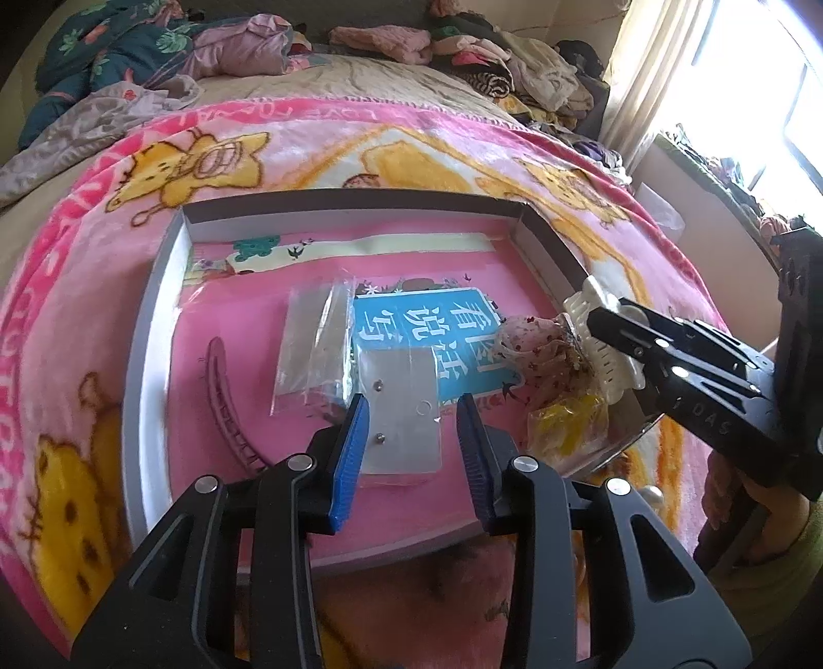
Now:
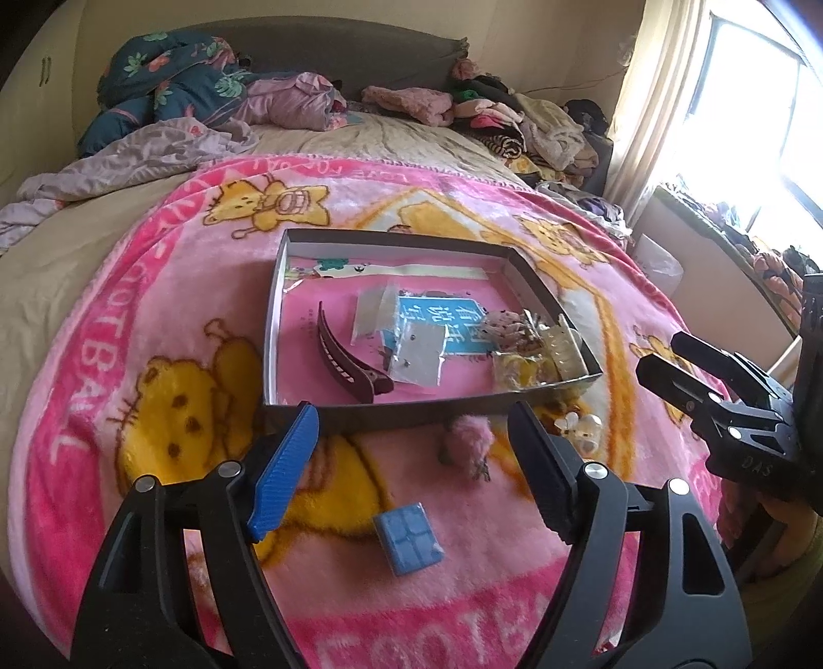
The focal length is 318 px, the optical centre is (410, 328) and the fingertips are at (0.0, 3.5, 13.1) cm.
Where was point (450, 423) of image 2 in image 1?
[455, 569]
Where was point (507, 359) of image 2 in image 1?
[549, 421]
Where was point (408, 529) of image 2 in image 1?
out of view
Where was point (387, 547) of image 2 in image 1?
out of view
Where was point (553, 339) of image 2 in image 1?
[604, 358]
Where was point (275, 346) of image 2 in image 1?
[158, 420]
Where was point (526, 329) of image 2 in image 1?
[568, 349]
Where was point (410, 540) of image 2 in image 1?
out of view
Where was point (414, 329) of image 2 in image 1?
[380, 368]
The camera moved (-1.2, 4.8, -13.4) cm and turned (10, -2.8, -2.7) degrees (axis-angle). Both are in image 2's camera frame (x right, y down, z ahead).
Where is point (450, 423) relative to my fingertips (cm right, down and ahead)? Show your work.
Same point in image 1: (455, 569)
Lens distortion: too large to triangulate
Depth ≈ 22.0 cm
Right of the camera ≈ 2.9 cm
Down from the camera ≈ 6.8 cm
Offset = (right, down, depth) - fingertips = (2.9, 6.8, 22.0) - (0.0, 3.5, 13.1) = (2.9, 3.3, 8.9) cm
Is that point where the fingertips would close? no
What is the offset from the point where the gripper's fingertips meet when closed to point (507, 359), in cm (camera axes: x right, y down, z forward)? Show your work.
Same point in image 1: (549, 421)
Lens distortion: large, but it has little effect on this depth
Without the rotation = (549, 421) rotated by (-10, 2.8, 2.7) degrees = (573, 496)
Disparity in y = 496 - 359 = 137 px
Pixels from centre = 496 - 328 = 168 px
Depth = (focal length * move down - pixels from centre * move ahead) / disparity = (318 * 4.8 - 168 * (-13.4)) / 137 = (1526.4 - (-2251.2)) / 137 = 3777.6 / 137 = 27.6 cm
Right of the camera ≈ 8.7 cm
Down from the camera ≈ 2.8 cm
Offset = (right, down, depth) - fingertips = (8.7, 2.8, 27.6) - (0.0, 3.5, 13.1) = (8.7, -0.7, 14.5) cm
Is that point where the fingertips would close? no
